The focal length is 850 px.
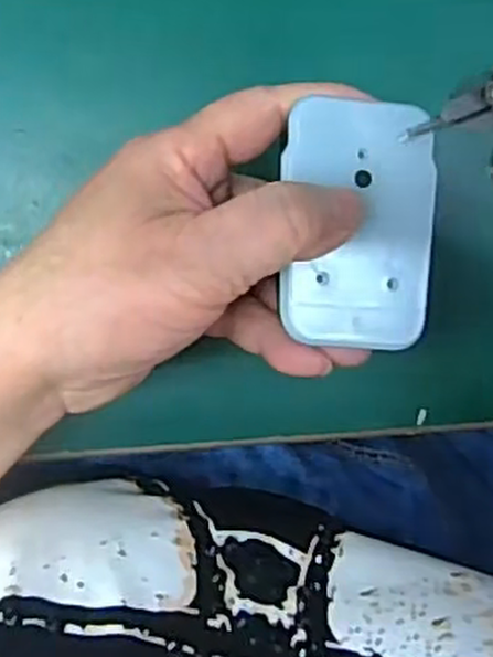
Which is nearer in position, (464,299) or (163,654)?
(163,654)

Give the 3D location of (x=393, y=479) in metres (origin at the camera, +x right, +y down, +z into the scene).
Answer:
(0.062, 0.063, 0.384)

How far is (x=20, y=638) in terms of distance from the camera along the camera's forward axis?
21.6cm

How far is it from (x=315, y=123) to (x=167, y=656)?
14.8 cm

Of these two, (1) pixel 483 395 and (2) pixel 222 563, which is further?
(1) pixel 483 395

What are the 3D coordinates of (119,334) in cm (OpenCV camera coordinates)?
(-3.3, 0.1, 22.3)

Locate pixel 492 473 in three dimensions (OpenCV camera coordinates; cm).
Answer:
(14.7, 8.4, 54.7)

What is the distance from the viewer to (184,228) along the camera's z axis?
0.225 metres

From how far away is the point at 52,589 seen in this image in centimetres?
23.1

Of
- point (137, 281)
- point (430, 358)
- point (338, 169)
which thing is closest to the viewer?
point (137, 281)

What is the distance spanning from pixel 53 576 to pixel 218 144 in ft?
0.415

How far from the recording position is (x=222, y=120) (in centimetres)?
24.4

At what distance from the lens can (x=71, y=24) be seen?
12.74 inches

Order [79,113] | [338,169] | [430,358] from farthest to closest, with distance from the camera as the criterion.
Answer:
1. [430,358]
2. [79,113]
3. [338,169]

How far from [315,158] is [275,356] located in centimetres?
6.3

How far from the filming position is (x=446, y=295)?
358mm

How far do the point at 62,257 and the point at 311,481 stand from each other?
0.594 feet

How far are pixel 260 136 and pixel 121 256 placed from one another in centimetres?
5.9

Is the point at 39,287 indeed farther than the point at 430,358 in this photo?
No

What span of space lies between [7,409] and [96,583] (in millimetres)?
52

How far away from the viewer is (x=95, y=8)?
325mm

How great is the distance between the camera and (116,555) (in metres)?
0.249

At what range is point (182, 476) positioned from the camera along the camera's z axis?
1.175 feet
